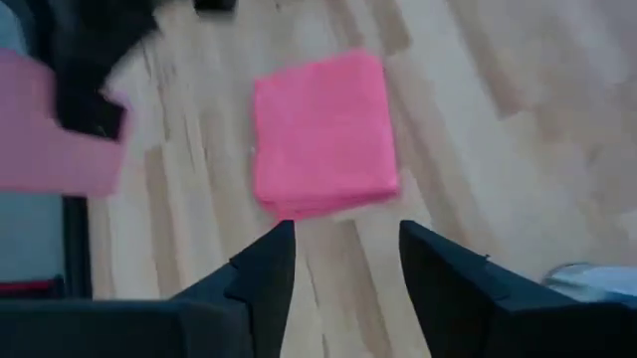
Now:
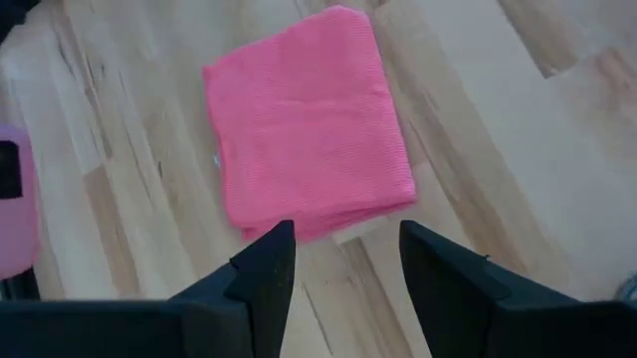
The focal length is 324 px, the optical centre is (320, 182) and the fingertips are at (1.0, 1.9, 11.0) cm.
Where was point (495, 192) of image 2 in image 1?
[455, 192]
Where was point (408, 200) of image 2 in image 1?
[392, 191]
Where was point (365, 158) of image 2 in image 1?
[364, 158]
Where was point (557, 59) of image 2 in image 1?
[509, 105]
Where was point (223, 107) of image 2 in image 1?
[264, 112]
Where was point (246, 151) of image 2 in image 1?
[276, 147]
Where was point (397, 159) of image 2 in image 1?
[387, 163]
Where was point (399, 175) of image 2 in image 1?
[387, 174]
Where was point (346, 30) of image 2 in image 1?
[363, 70]
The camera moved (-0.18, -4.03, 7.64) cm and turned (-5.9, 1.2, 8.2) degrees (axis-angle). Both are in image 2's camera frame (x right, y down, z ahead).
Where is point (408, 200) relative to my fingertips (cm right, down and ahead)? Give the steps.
Match in image 1: (392, 191)
Lens distortion: small
With the camera's turn undone = (392, 191) rotated by (5.9, -1.2, -8.2) degrees = (383, 148)
Parallax in y = 148 - 200 = -52 px
Pixels from centre = 148 - 182 = -34 px
Depth = (focal length × move down - pixels from centre × move ahead) / parallax = (324 × (-4.03) - (-34) × 7.64) / (-52) = (-1305.72 - (-259.76)) / (-52) = -1045.96 / (-52) = 20.1 cm
Right of the camera = (x - centre x) × depth / focal length = (408 - 320) × 20.1 / 324 = 5.5 cm
Down from the camera = (y - centre y) × depth / focal length = (200 - 182) × 20.1 / 324 = 1.1 cm
From the fingertips = (right, down, depth) - fingertips = (5.5, 1.1, 20.1) - (1.0, 1.9, 11.0) = (4.5, -0.8, 9.1) cm
Between the fingers? no
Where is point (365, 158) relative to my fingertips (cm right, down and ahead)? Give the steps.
Match in image 1: (364, 158)
Lens distortion: small
With the camera's turn undone = (364, 158) rotated by (5.9, -1.2, -8.2) degrees = (351, 119)
Parallax in y = 119 - 158 = -39 px
Pixels from centre = 119 - 182 = -63 px
Depth = (focal length × move down - pixels from centre × move ahead) / parallax = (324 × (-4.03) - (-63) × 7.64) / (-39) = (-1305.72 - (-481.32)) / (-39) = -824.4 / (-39) = 21.1 cm
Right of the camera = (x - centre x) × depth / focal length = (365 - 320) × 21.1 / 324 = 2.9 cm
Down from the camera = (y - centre y) × depth / focal length = (158 - 182) × 21.1 / 324 = -1.6 cm
From the fingertips = (right, down, depth) - fingertips = (2.9, -1.6, 21.1) - (1.0, 1.9, 11.0) = (1.9, -3.5, 10.1) cm
Between the fingers? no
